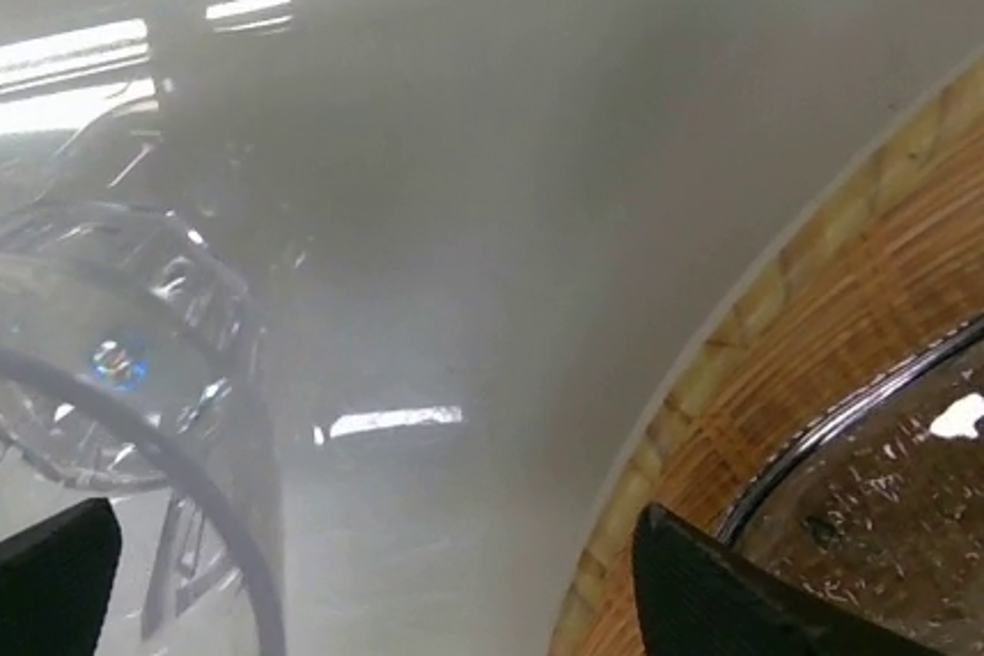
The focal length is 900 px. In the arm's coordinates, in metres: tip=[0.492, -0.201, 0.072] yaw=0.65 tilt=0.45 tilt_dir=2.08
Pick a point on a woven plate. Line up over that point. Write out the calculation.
Woven plate: at (831, 326)
Spot straight below the gripper: (364, 389)
Offset right in the image ≈ 0.085 m
Offset up in the image ≈ 0.024 m
Image right, in the arm's axes = (cos(yaw), sin(yaw)) = (cos(0.65), sin(0.65)) = (0.796, 0.605)
Image up, in the arm's axes = (-sin(yaw), cos(yaw)) = (-0.605, 0.796)
Move = offset right × image right + offset up × image up = 0.085 × (0.796, 0.605) + 0.024 × (-0.605, 0.796) = (0.053, 0.071) m
New position = tip + move = (0.492, -0.201) + (0.053, 0.071) = (0.545, -0.130) m
Length of the move = √(0.053² + 0.071²) = 0.089 m
Already lined up (within 0.02 m)? 0.089 ≥ 0.02, so no
